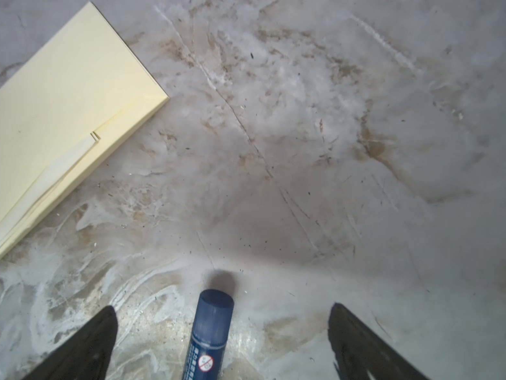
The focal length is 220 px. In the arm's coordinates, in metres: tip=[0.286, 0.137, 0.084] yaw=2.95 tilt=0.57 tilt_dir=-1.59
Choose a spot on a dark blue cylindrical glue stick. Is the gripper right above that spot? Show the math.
Dark blue cylindrical glue stick: at (216, 303)
Going straight down, the gripper lands at: (231, 272)
Gap right in the picture: about -0.009 m
Gap up in the picture: about -0.015 m
Picture right, in the arm's axes = (cos(yaw), sin(yaw)) = (cos(2.95), sin(2.95)) = (-0.982, 0.190)
Picture up, in the arm's axes = (-sin(yaw), cos(yaw)) = (-0.190, -0.982)
Move = gap right * picture right + gap up * picture up = -0.009 * (-0.982, 0.190) + (-0.015) * (-0.190, -0.982) = (0.012, 0.013) m
Target = tip + move = (0.286, 0.137) + (0.012, 0.013) = (0.298, 0.150) m
Length of the move = sqrt(0.012^2 + 0.013^2) = 0.018 m
Lined up (within 0.02 m)? 0.018 < 0.02, so yes
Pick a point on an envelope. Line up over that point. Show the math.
Envelope: at (74, 102)
Going straight down, the gripper lands at: (231, 272)
Gap right in the picture: about -0.133 m
Gap up in the picture: about 0.129 m
Picture right, in the arm's axes = (cos(yaw), sin(yaw)) = (cos(2.95), sin(2.95)) = (-0.982, 0.190)
Picture up, in the arm's axes = (-sin(yaw), cos(yaw)) = (-0.190, -0.982)
Move = gap right * picture right + gap up * picture up = -0.133 * (-0.982, 0.190) + 0.129 * (-0.190, -0.982) = (0.106, -0.152) m
Target = tip + move = (0.286, 0.137) + (0.106, -0.152) = (0.392, -0.015) m
Length of the move = sqrt(0.106^2 + (-0.152)^2) = 0.185 m
Lined up before the move (within 0.02 m)? 0.185 >= 0.02, so no
